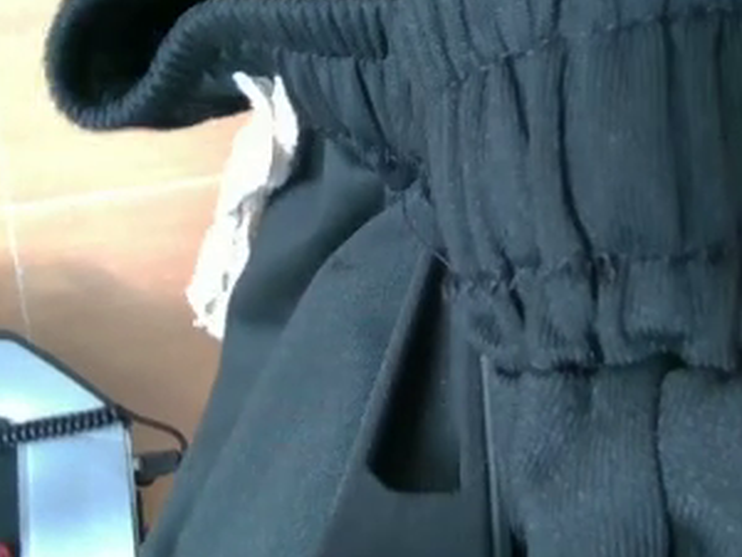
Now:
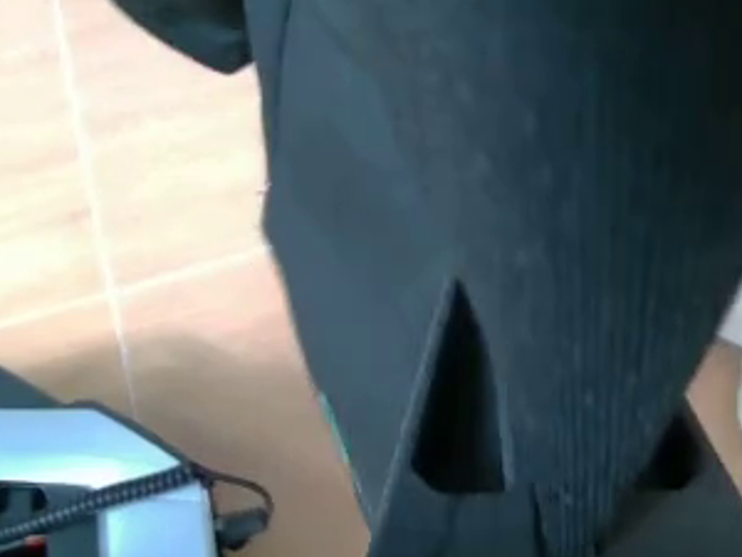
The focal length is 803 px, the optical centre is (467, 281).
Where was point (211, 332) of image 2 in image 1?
[113, 263]
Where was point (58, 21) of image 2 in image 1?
out of view
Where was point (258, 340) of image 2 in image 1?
[163, 277]
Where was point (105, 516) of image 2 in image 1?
[23, 449]
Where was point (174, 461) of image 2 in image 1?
[98, 403]
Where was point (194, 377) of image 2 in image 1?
[93, 306]
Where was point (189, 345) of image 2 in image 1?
[89, 273]
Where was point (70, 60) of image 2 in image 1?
out of view
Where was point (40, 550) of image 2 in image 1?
out of view
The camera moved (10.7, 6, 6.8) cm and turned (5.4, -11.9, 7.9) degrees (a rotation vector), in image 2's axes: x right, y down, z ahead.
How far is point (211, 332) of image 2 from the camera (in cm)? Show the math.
In image 1: (113, 263)
Lens distortion: small
Without the rotation = (113, 263) rotated by (-5.4, 11.9, -7.9) degrees = (302, 372)
Disparity in x = 302 − 211 = 91 px
Pixels from centre = 302 − 467 = -165 px
Depth = (focal length × move right − pixels from centre × move ahead) ÷ disparity = (803 × 10.7 − (-165) × 6.8) ÷ 91 = (8592.1 − (-1122)) ÷ 91 = 9714.1 ÷ 91 = 106.7 cm
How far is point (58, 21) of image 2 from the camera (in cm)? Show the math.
In image 1: out of view, so can't triangulate
Depth by eye ≈ 132.1 cm
